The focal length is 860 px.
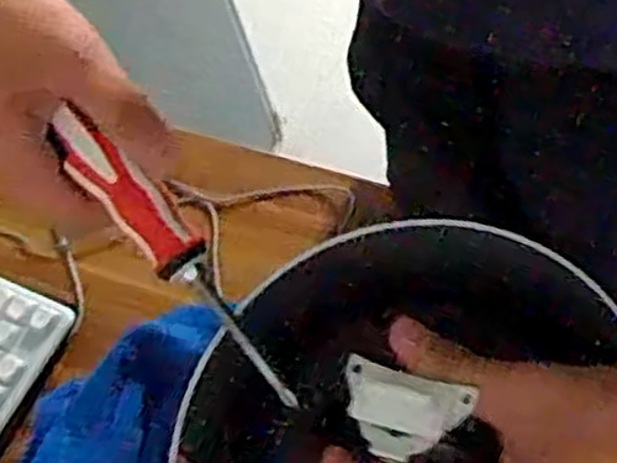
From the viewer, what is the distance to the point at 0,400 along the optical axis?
615mm

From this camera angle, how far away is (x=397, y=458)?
31.8cm

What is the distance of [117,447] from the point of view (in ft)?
1.760

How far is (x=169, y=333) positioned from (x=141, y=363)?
2.4cm

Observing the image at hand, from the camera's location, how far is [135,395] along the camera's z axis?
0.544 m

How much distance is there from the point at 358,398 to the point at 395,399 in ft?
0.051

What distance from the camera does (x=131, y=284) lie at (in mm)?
686

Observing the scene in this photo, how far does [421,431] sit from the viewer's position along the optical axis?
31.2cm

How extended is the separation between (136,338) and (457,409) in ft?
0.947

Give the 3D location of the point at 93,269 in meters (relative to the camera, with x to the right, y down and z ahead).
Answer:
(-0.159, 0.028, 0.678)

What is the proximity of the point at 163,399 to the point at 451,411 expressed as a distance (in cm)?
27.6

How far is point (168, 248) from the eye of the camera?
377 mm

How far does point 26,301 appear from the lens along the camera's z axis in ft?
2.105

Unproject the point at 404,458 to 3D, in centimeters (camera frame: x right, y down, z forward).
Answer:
(3.6, 8.3, 31.8)

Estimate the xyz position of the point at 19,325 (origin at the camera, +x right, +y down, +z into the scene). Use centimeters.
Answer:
(-20.0, 6.5, 63.8)

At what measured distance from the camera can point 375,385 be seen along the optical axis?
1.061ft

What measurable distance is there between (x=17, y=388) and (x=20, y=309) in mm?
56
